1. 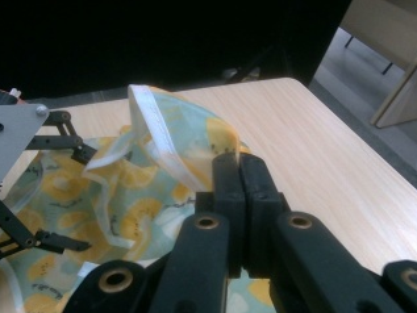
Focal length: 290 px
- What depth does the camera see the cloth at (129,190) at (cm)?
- That's 28.0 cm.
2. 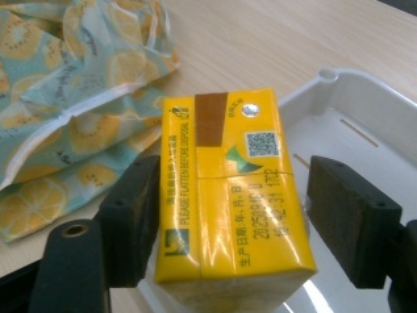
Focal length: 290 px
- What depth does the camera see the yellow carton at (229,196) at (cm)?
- It's about 8.1 cm away.
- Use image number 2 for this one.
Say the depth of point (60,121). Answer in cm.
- Approximately 17.4 cm.
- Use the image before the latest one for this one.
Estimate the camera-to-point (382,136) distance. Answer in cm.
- Roughly 160.7 cm from the viewpoint.
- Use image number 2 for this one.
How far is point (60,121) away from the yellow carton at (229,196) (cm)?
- The distance is about 13.8 cm.
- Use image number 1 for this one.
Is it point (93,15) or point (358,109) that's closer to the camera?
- It looks like point (93,15) is nearer.
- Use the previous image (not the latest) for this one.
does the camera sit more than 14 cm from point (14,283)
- yes
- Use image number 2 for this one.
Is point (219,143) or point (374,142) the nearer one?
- Point (219,143) sits closer.
